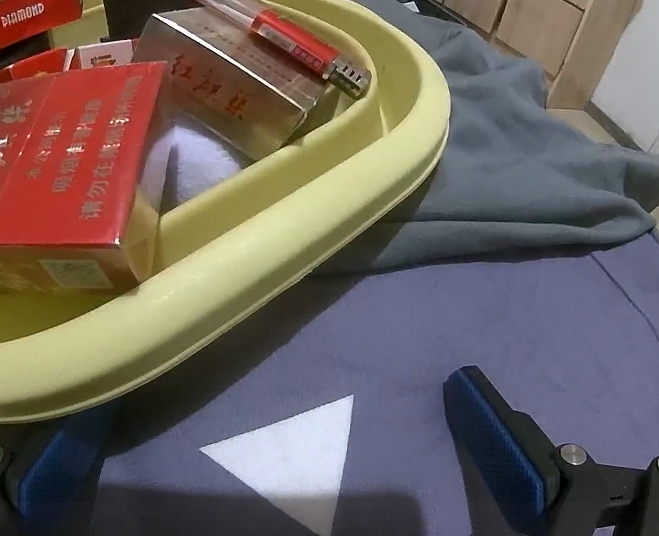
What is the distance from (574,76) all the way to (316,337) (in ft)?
6.72

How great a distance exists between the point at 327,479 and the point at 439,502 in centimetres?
3.9

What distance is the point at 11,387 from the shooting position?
61mm

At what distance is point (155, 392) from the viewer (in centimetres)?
11.6

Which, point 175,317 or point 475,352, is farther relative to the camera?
point 475,352

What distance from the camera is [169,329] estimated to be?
0.08m

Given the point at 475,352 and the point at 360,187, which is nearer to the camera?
the point at 360,187

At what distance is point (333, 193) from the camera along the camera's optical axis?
0.327ft

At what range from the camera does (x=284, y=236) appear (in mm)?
91

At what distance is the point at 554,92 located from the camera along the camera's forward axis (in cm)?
157.4

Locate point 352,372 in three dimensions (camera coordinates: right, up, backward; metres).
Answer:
(0.009, -0.036, -0.136)

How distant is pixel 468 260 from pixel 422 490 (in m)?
0.10

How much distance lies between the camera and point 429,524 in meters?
0.11

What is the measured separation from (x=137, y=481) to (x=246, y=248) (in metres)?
0.08

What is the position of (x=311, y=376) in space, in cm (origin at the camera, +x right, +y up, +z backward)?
(-0.6, -3.6, -13.2)

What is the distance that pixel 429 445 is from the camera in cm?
12.5

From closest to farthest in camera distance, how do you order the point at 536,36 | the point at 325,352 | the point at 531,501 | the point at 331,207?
the point at 531,501
the point at 331,207
the point at 325,352
the point at 536,36

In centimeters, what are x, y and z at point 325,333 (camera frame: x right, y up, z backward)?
(-0.1, -2.3, -14.2)

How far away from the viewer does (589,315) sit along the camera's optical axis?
6.43 inches

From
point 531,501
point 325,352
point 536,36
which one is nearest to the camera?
point 531,501

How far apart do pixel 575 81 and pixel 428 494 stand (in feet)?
6.85

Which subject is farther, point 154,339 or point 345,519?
point 345,519

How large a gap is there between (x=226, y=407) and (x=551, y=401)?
0.407 feet
